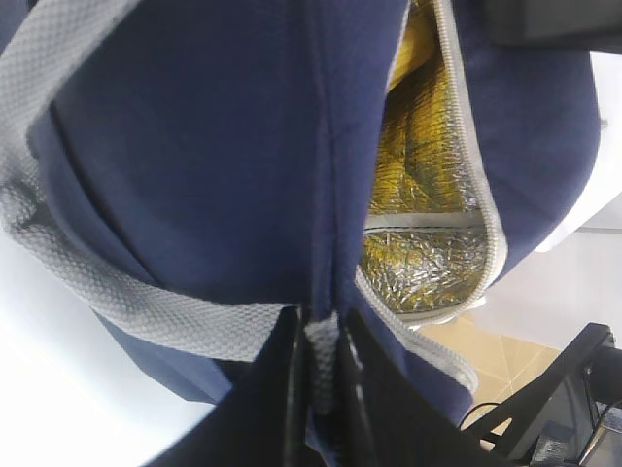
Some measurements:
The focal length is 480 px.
**Question:** Guess how far point (192,403) is from the lens. [centimetres]
**Answer:** About 31.1 centimetres from the camera.

**Question:** I want to know how far point (487,435) is from the camera. [centimetres]
**Answer:** I'd estimate 58.3 centimetres.

**Question:** Can you see whether point (49,400) or point (603,241) is farther from the camera?
**Answer:** It would be point (603,241).

